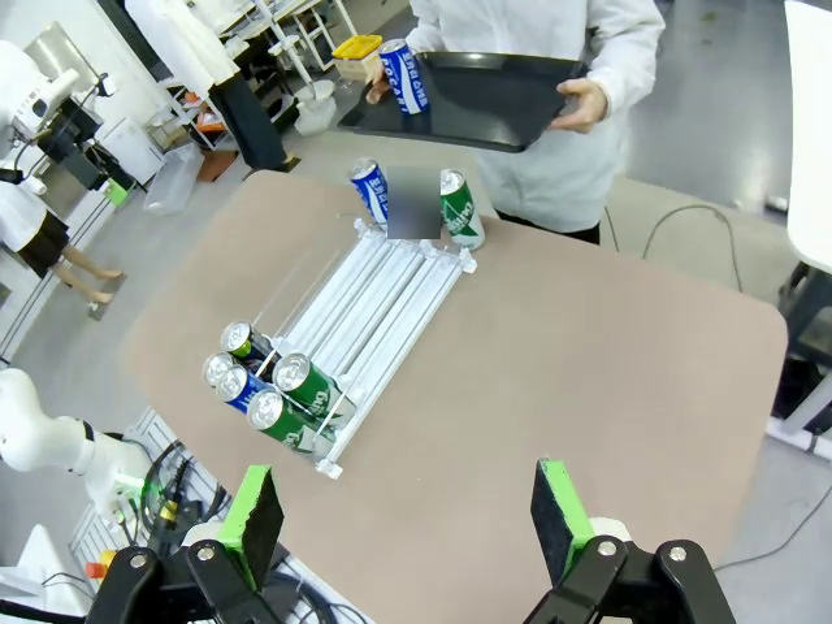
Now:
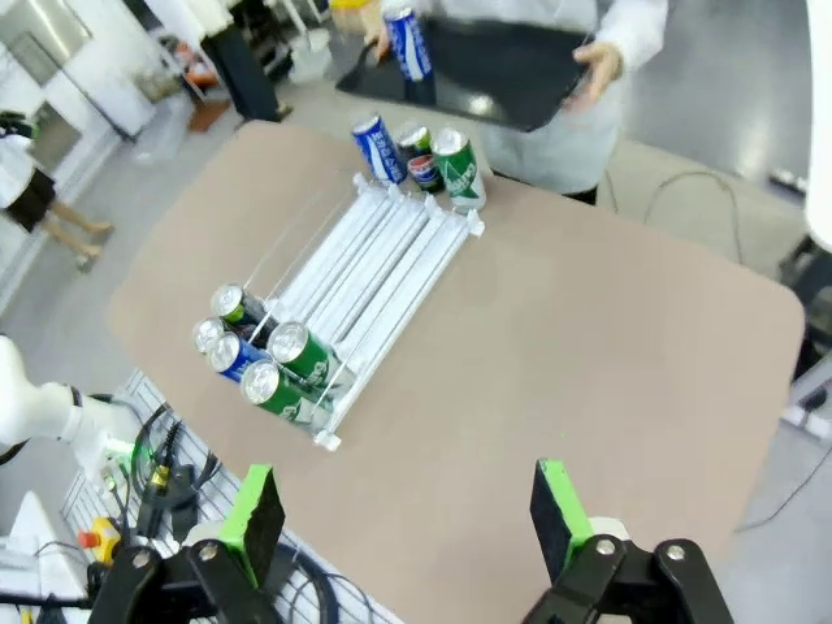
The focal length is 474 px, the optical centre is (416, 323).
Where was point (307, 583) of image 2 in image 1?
[310, 612]
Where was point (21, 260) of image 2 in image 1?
[33, 304]
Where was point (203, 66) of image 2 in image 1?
[212, 117]
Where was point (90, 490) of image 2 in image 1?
[99, 524]
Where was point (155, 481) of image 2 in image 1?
[163, 516]
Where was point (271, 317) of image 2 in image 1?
[276, 353]
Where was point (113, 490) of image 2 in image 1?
[122, 524]
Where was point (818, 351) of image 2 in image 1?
[820, 372]
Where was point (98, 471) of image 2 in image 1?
[107, 504]
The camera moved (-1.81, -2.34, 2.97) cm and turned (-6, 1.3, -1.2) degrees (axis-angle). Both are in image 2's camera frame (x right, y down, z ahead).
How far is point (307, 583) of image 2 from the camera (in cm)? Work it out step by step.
Match in image 1: (310, 612)
Lens distortion: too large to triangulate
Depth ≈ 66.7 cm
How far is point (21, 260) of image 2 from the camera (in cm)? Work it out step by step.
Match in image 1: (33, 304)
Lens distortion: too large to triangulate
Depth ≈ 317.2 cm
